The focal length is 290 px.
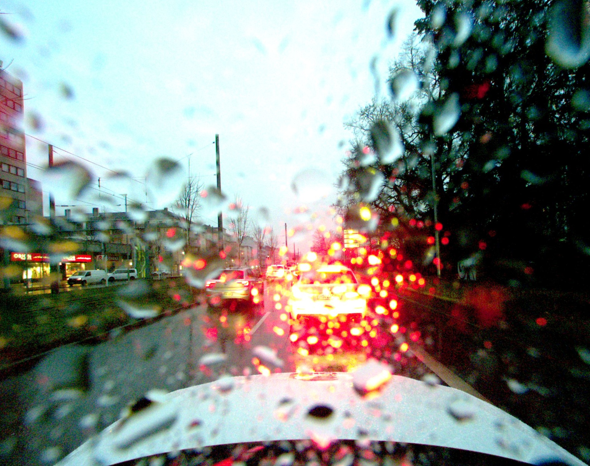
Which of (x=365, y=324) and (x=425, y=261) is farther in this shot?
(x=425, y=261)

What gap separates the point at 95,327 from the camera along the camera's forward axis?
21.7 ft

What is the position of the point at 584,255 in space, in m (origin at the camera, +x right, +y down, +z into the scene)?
(6.21, 0.46, 5.98)

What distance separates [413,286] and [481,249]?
10.8ft

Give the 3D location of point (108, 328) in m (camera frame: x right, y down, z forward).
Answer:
(-4.13, 2.12, 6.59)

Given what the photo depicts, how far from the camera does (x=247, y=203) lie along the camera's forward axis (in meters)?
25.4

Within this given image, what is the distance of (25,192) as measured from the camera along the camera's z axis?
54503 mm

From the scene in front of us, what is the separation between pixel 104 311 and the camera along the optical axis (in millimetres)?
9959

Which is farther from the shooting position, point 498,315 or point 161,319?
point 161,319

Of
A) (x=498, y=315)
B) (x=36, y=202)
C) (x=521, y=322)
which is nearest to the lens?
(x=521, y=322)

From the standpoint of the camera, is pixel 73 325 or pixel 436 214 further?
pixel 436 214

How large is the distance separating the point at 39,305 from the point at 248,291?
350 inches

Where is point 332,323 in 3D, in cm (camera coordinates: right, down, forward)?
(83, 193, 616)

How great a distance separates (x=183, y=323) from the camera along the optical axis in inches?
308

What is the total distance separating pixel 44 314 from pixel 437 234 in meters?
15.5

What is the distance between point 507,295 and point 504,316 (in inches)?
21.2

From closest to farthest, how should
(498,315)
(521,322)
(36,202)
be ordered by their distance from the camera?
(521,322) < (498,315) < (36,202)

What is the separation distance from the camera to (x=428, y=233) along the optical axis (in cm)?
1444

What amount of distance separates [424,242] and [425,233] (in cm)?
162

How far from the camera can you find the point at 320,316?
20.4 ft

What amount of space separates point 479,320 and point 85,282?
152 ft

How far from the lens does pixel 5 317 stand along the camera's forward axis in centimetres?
913

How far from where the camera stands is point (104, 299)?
13.8m
